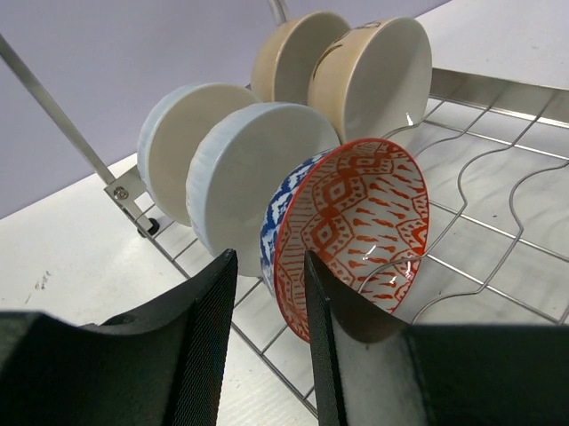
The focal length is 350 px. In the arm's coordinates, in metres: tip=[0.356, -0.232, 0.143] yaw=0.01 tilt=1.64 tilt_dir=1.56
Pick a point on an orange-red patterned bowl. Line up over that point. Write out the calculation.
Orange-red patterned bowl: at (358, 210)
Where the gripper would land: (296, 313)
Gap right in the image ≈ 0.043 m
Gap up in the image ≈ 0.079 m
Image right, in the arm's axes = (cos(yaw), sin(yaw)) = (cos(0.01), sin(0.01)) = (1.000, 0.010)
Image up, in the arm's axes = (-sin(yaw), cos(yaw)) = (-0.010, 1.000)
Move = gap right × image right + gap up × image up = 0.043 × (1.000, 0.010) + 0.079 × (-0.010, 1.000) = (0.042, 0.079) m
Goal = tip + move = (0.356, -0.232) + (0.042, 0.079) = (0.398, -0.153) m
Distance to move = √(0.042² + 0.079²) = 0.089 m
Lined up already (within 0.02 m)? 0.089 ≥ 0.02, so no
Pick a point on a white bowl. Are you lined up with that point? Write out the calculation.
White bowl: at (247, 154)
Where the gripper would land: (296, 313)
Gap right in the image ≈ -0.017 m
Gap up in the image ≈ 0.081 m
Image right, in the arm's axes = (cos(yaw), sin(yaw)) = (cos(0.01), sin(0.01)) = (1.000, 0.010)
Image up, in the arm's axes = (-sin(yaw), cos(yaw)) = (-0.010, 1.000)
Move = gap right × image right + gap up × image up = -0.017 × (1.000, 0.010) + 0.081 × (-0.010, 1.000) = (-0.018, 0.081) m
Goal = tip + move = (0.356, -0.232) + (-0.018, 0.081) = (0.338, -0.151) m
Distance to move = √((-0.018)² + 0.081²) = 0.083 m
Lined up (within 0.02 m)? 0.083 ≥ 0.02, so no
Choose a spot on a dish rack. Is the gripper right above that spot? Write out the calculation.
Dish rack: at (489, 146)
Where the gripper would land: (296, 313)
Gap right in the image ≈ 0.180 m
Gap up in the image ≈ 0.193 m
Image right, in the arm's axes = (cos(yaw), sin(yaw)) = (cos(0.01), sin(0.01)) = (1.000, 0.010)
Image up, in the arm's axes = (-sin(yaw), cos(yaw)) = (-0.010, 1.000)
Move = gap right × image right + gap up × image up = 0.180 × (1.000, 0.010) + 0.193 × (-0.010, 1.000) = (0.178, 0.195) m
Goal = tip + move = (0.356, -0.232) + (0.178, 0.195) = (0.534, -0.037) m
Distance to move = √(0.178² + 0.195²) = 0.264 m
Lined up (within 0.02 m)? 0.264 ≥ 0.02, so no
